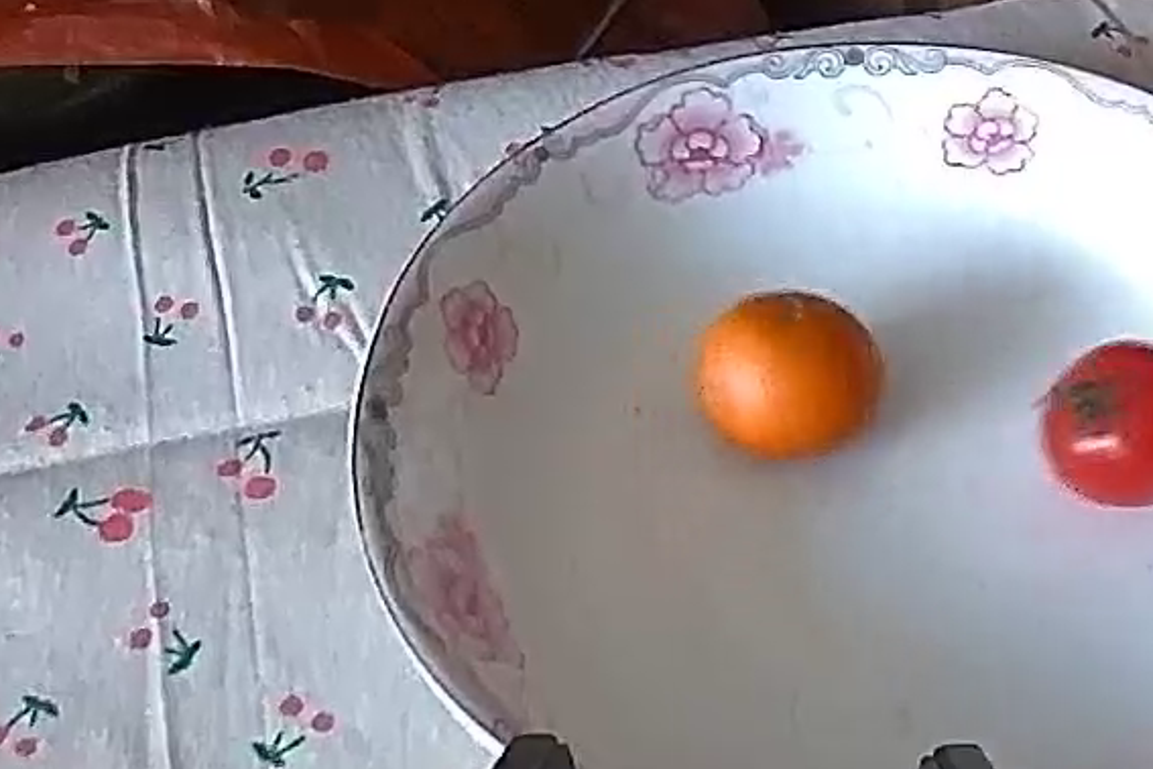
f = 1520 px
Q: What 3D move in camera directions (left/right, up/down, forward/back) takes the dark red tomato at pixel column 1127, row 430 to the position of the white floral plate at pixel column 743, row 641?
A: 6.4 centimetres to the left, 3.4 centimetres down, 0.7 centimetres back.
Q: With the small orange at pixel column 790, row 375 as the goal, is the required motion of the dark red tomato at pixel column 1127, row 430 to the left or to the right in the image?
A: Left.
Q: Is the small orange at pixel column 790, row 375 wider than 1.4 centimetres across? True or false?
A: True.
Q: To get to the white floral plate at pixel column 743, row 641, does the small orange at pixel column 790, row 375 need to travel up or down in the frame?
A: Down.
